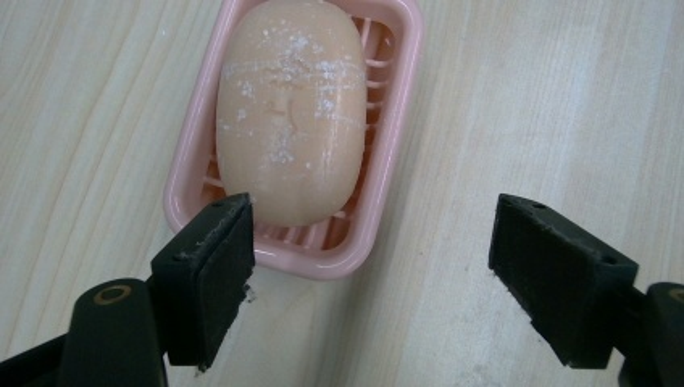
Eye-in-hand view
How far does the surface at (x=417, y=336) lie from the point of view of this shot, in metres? 0.156 m
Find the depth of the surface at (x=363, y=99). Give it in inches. 5.2 in
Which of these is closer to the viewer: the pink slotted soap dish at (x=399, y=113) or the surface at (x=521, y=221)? The surface at (x=521, y=221)
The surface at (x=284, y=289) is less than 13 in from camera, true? Yes
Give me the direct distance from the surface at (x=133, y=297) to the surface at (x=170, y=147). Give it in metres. 0.126 m
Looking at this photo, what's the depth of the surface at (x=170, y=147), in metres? 0.173 m
